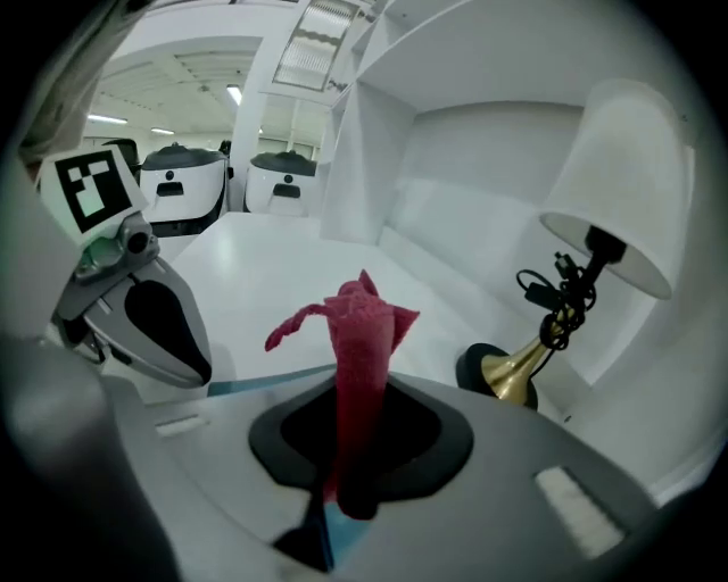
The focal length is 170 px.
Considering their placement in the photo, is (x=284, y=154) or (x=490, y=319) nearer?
(x=490, y=319)

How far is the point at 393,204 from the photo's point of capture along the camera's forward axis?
0.566 metres

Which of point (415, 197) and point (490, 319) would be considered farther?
point (415, 197)

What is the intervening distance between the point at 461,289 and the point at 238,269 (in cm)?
44.8

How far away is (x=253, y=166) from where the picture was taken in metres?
0.757

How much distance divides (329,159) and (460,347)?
767 millimetres

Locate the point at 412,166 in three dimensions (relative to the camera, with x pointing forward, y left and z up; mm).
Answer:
(486, -147, 393)

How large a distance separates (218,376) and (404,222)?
575mm

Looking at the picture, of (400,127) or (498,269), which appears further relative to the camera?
(400,127)

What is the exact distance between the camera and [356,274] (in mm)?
384

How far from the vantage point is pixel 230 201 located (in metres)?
0.948

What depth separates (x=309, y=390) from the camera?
2.98 inches

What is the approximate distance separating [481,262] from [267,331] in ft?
1.332

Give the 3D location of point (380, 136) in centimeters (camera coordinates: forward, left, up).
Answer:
(42.0, -4.0, 45.1)

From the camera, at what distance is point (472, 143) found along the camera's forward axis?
0.305 metres

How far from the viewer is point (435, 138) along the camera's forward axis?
1.280 ft

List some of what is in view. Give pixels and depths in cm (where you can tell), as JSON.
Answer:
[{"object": "red cloth", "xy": [361, 330], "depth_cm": 8.8}, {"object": "white shade", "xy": [614, 193]}]

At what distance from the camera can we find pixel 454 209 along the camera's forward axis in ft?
1.255
